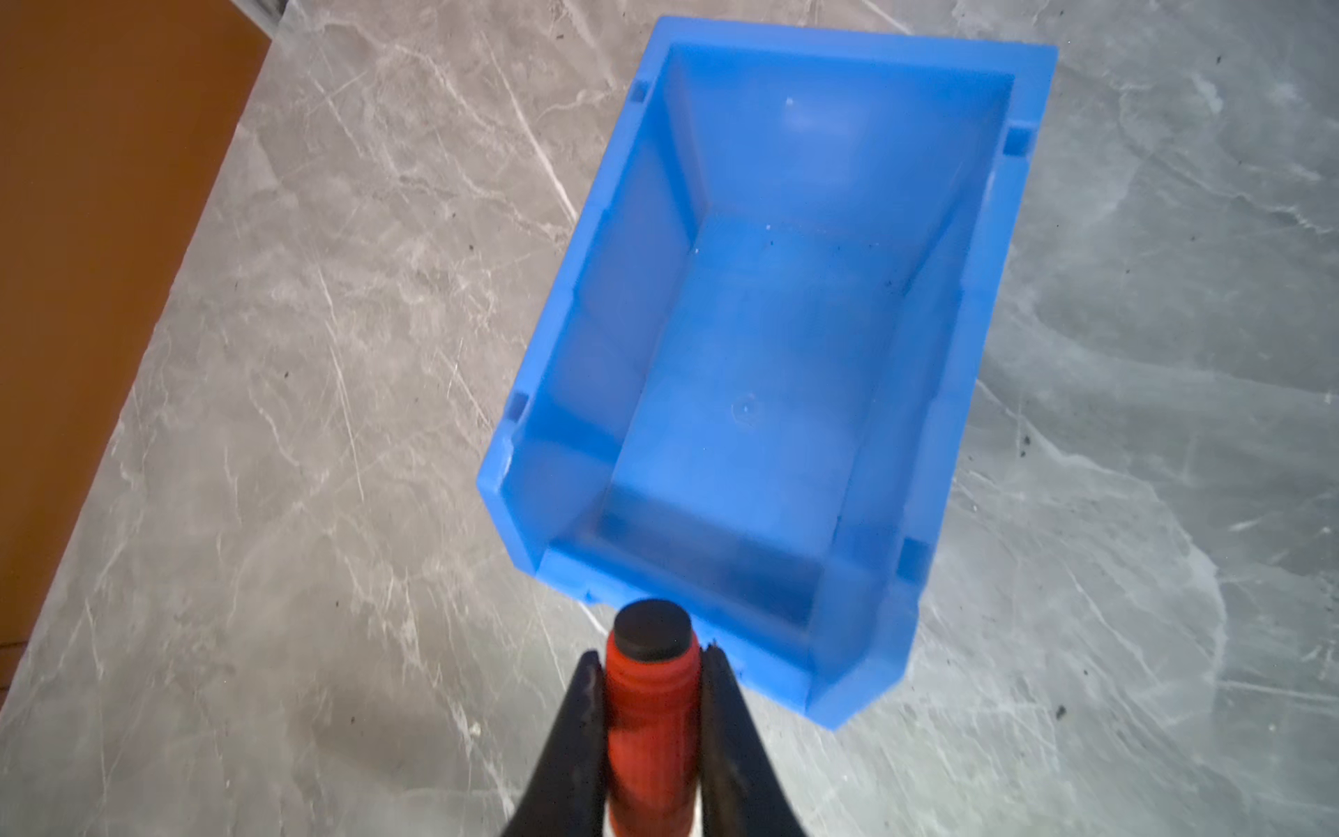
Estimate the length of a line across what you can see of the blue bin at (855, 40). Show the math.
Physical size ≈ 15.9 cm
Opposite edges: (552, 291), (971, 395)
Apparent size = √((971 - 552)² + (395 - 291)²) = 432 px
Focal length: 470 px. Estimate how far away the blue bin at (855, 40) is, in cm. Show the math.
Depth = focal length × physical size / apparent size = 470 × 15.9 / 432 = 17.3 cm
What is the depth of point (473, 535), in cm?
30.4
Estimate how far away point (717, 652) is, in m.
0.082
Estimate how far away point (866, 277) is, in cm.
27.0
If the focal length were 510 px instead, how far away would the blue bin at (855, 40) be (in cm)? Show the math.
Depth = focal length × physical size / apparent size = 510 × 15.9 / 432 = 18.8 cm
